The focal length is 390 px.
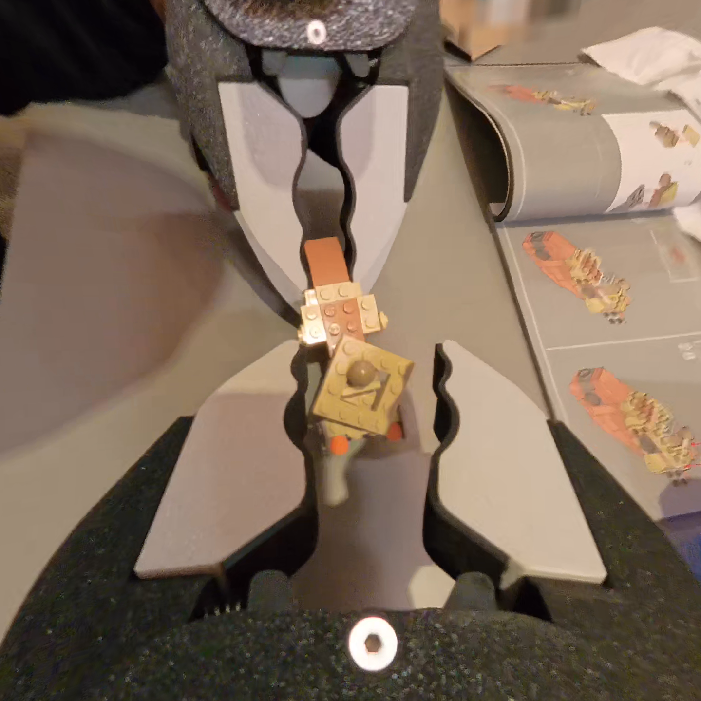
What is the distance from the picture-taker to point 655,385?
20.6 centimetres

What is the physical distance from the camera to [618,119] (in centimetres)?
23.2

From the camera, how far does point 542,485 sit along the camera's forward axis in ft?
0.239

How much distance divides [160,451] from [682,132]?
1.019 feet

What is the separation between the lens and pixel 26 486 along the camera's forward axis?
18.1 centimetres

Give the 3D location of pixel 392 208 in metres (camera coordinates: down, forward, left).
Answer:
(-0.059, 0.169, -0.019)

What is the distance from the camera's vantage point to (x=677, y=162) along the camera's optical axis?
22.3 cm

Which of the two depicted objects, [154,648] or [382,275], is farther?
[382,275]

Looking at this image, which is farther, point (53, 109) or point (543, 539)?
point (53, 109)

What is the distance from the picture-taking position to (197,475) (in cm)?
7.8

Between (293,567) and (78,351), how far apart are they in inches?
7.39

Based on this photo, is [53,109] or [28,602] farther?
[53,109]

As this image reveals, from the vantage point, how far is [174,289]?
22.3 cm

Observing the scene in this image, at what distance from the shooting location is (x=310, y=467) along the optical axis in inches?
3.09

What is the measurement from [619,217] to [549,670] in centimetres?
28.5

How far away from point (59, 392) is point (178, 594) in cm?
18.3

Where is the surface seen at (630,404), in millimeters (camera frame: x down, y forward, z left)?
(30, 201, -151)

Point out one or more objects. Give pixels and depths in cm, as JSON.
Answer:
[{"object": "instruction booklet", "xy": [613, 336], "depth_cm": 21.7}]
